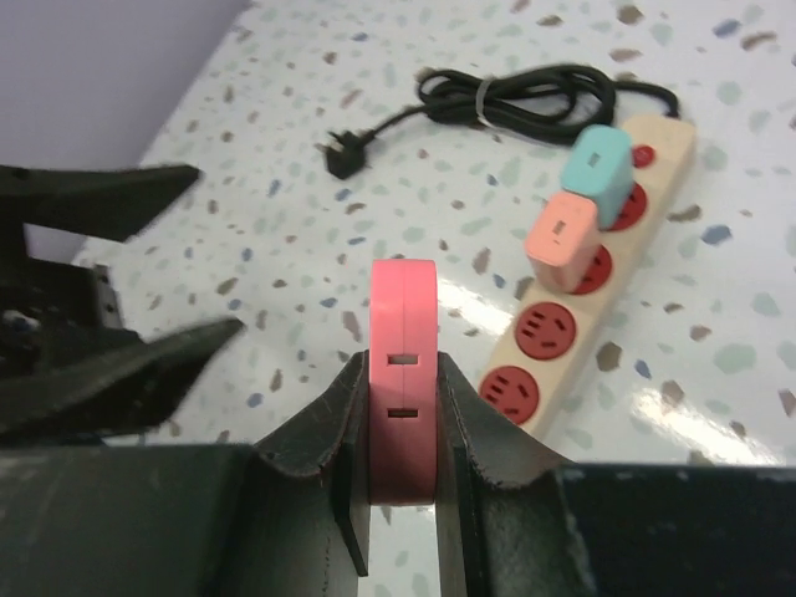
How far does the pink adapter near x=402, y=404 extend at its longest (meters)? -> 0.058
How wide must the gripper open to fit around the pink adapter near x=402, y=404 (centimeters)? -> 1.5
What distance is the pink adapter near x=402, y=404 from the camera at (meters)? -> 0.113
